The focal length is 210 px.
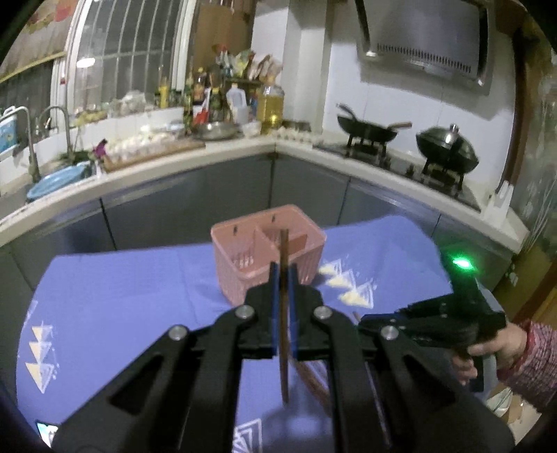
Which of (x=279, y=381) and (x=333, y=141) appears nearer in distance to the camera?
(x=279, y=381)

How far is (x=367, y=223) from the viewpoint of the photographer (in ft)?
2.048

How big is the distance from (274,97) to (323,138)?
0.351 m

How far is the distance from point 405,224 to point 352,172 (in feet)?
0.902

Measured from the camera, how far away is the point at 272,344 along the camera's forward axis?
6.6cm

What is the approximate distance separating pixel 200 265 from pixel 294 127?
39.77 inches

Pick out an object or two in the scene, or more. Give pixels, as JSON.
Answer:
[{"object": "dark chopstick", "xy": [284, 251]}]

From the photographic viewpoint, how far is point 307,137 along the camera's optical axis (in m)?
1.001

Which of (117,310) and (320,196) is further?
(320,196)

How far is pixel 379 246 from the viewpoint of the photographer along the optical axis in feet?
1.718

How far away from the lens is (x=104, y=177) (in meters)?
0.459

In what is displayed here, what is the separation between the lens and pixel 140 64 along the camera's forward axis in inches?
32.19

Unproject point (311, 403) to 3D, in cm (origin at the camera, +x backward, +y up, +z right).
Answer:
(-20.1, -23.5, 3.7)

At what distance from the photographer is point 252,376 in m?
0.227

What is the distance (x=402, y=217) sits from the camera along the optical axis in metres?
0.684

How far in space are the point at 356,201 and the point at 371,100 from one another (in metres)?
0.722

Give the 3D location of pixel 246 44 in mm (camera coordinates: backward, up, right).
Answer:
(-1122, 1239, -256)

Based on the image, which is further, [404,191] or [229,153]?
[229,153]
